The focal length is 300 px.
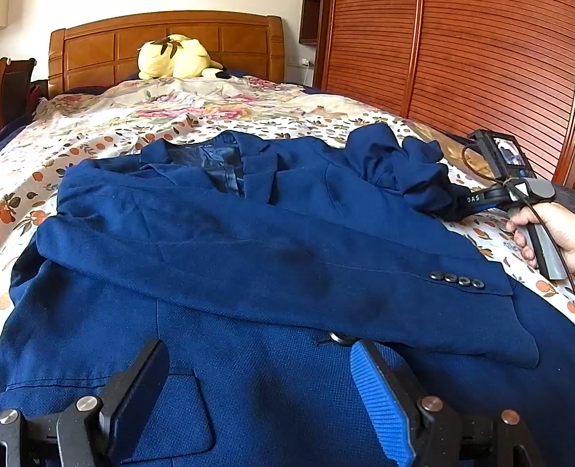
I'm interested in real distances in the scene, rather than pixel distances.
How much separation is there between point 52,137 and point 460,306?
0.98 metres

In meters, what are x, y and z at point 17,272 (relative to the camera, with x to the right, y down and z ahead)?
(-0.235, 0.026, 0.178)

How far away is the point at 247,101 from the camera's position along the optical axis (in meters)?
1.12

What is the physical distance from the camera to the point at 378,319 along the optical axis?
0.19 meters

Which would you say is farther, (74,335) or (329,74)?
(329,74)

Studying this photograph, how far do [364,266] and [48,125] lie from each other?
1162mm

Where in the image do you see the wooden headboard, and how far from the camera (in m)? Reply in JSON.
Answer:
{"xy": [93, 53], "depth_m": 1.204}

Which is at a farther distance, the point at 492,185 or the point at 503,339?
the point at 492,185

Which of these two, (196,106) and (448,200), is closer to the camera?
(448,200)

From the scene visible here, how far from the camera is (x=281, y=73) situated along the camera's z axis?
1.77 metres

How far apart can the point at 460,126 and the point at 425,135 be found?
287 millimetres

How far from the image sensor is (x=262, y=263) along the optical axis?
224 mm

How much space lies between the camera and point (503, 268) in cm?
24.2

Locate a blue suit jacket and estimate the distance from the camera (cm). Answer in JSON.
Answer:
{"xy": [256, 254], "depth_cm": 23.1}

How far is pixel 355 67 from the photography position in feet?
4.38

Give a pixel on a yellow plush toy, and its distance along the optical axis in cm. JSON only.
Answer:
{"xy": [175, 56], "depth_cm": 128.7}

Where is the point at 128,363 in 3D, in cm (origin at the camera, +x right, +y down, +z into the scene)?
(-8.7, 6.9, 13.4)

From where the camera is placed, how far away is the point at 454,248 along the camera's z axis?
0.29 meters

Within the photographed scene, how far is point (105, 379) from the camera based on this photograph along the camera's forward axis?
122 millimetres

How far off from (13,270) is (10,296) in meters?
0.03
